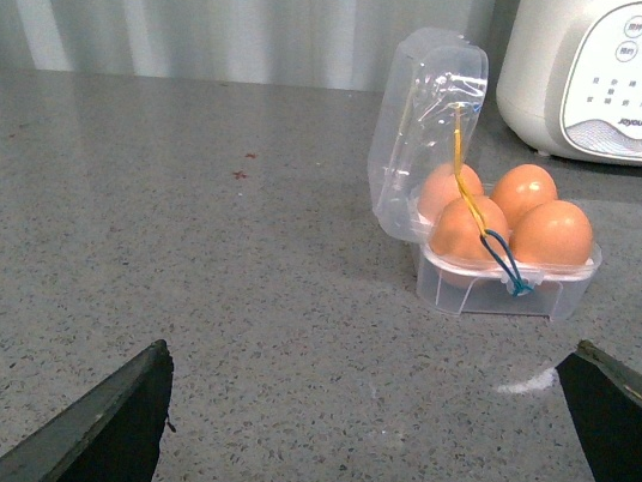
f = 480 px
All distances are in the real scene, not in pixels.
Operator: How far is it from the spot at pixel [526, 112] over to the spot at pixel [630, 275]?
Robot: 229 millimeters.
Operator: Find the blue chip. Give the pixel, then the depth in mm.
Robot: Can't see any blue chip.
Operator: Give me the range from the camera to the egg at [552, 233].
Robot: 248 millimeters.
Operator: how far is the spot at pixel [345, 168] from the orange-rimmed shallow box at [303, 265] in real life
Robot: Can't see any orange-rimmed shallow box.
